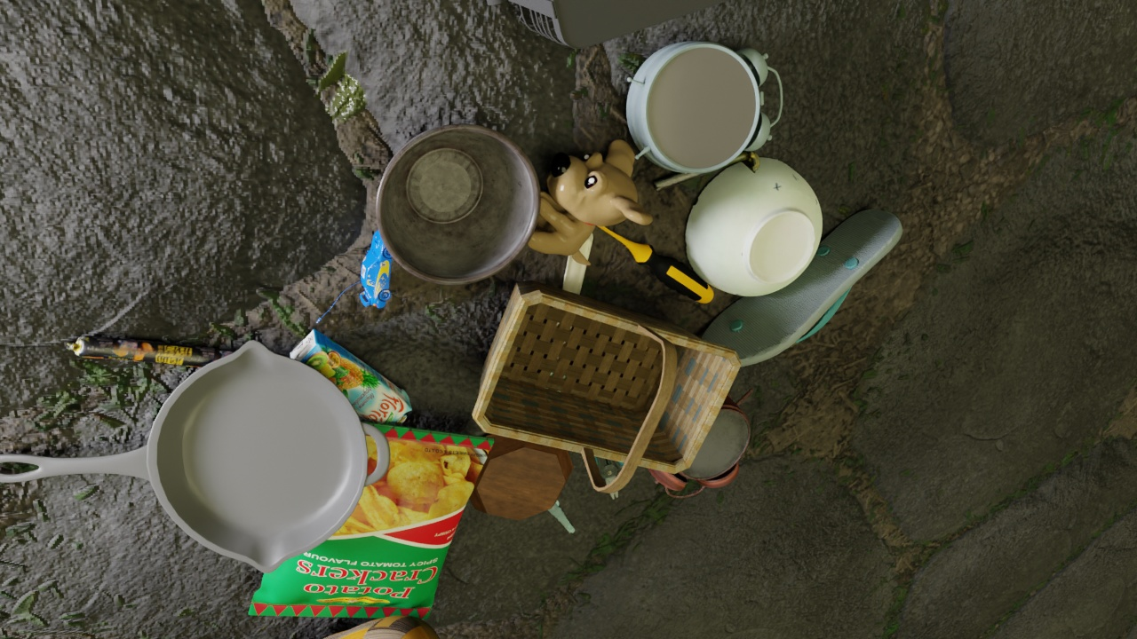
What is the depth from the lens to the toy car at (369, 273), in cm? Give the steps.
Edges: (378, 231), (317, 324)
Actual size across the line of sight ≈ 10.3 cm
Size in the image = sqrt((378 - 317)^2 + (324 - 231)^2) = 111 px
Focal length ≈ 820 px
Distance = focal length * actual size / size in the image = 820 * 10.3 / 111 = 76.1 cm
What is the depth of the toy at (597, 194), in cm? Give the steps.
Edges: (588, 155), (588, 264)
Actual size across the line of sight ≈ 10.2 cm
Size in the image = 264 - 155 = 109 px
Distance = focal length * actual size / size in the image = 820 * 10.2 / 109 = 76.7 cm
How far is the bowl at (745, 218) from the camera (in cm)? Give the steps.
Edges: (760, 157), (760, 296)
Actual size across the line of sight ≈ 14.8 cm
Size in the image = 296 - 157 = 139 px
Distance = focal length * actual size / size in the image = 820 * 14.8 / 139 = 87.3 cm
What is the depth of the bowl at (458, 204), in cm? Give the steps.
Edges: (376, 204), (539, 204)
Actual size across the line of sight ≈ 14.6 cm
Size in the image = 539 - 376 = 163 px
Distance = focal length * actual size / size in the image = 820 * 14.6 / 163 = 73.4 cm
